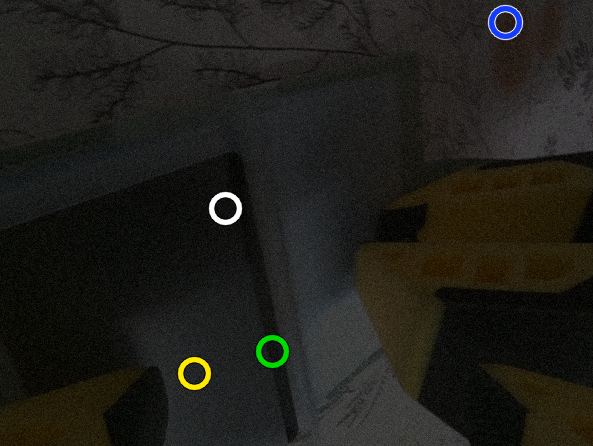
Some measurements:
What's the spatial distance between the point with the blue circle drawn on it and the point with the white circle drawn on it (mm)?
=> approx. 158 millimeters
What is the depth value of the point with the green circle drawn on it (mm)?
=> approx. 136 millimeters
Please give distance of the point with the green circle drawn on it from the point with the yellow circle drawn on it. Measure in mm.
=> approx. 26 millimeters
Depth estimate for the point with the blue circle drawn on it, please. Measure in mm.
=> approx. 198 millimeters
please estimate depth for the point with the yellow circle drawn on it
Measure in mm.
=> approx. 118 millimeters
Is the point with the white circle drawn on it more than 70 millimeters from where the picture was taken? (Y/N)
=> Y
